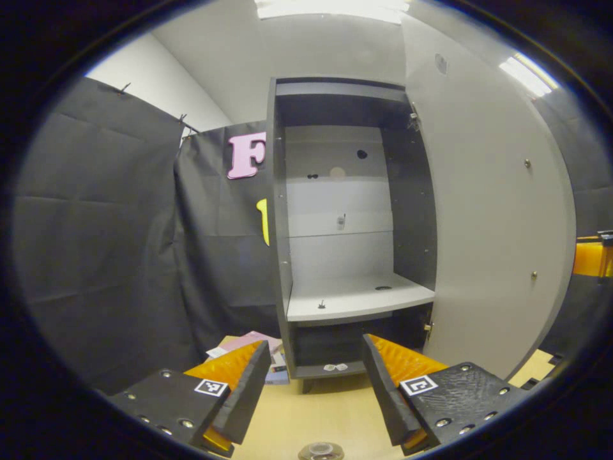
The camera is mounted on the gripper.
the surface at 211,100 depth estimate ... 186.7 cm
estimated depth of the surface at 408,155 ... 52.2 cm
less depth (the surface at 455,199 vs the open cabinet near 350,211) ... The surface at 455,199
